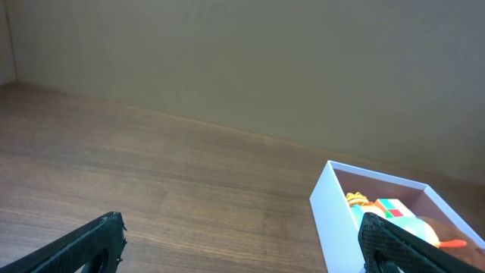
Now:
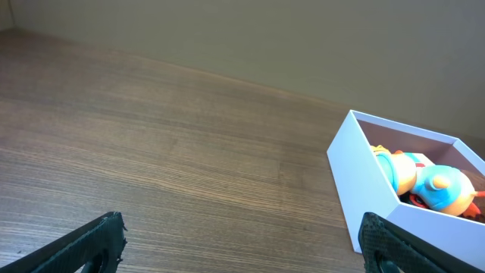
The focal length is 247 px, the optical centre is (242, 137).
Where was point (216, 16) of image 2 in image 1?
[205, 71]
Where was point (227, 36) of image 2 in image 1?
[216, 89]
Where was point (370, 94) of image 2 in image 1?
[350, 139]
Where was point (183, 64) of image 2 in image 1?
[174, 113]
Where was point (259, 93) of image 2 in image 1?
[246, 140]
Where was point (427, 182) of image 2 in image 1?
hidden
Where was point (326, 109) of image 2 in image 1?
[309, 154]
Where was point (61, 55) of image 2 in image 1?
[58, 108]
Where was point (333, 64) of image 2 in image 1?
[313, 113]
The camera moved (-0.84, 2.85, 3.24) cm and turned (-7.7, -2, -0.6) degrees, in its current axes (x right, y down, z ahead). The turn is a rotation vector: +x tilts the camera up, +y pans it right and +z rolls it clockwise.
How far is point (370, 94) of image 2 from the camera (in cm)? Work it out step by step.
Same point in image 1: (350, 139)
Lens distortion: small
With the camera's turn undone = (350, 139) rotated by (7.7, 2, 0.6) degrees = (361, 107)
Disparity in y = 107 − 94 = 13 px
Pixels from centre = 107 − 137 = -30 px
Depth = (focal length × move down − pixels from centre × move ahead) ÷ disparity = (247 × 2.85 − (-30) × 3.24) ÷ 13 = (703.95 − (-97.2)) ÷ 13 = 801.15 ÷ 13 = 61.6 cm
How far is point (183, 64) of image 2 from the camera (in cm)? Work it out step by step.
Same point in image 1: (174, 113)
Lens distortion: small
With the camera's turn undone = (174, 113) rotated by (7.7, 2, 0.6) degrees = (182, 79)
Disparity in y = 79 − 64 = 15 px
Pixels from centre = 79 − 137 = -58 px
Depth = (focal length × move down − pixels from centre × move ahead) ÷ disparity = (247 × 2.85 − (-58) × 3.24) ÷ 15 = (703.95 − (-187.92)) ÷ 15 = 891.87 ÷ 15 = 59.5 cm
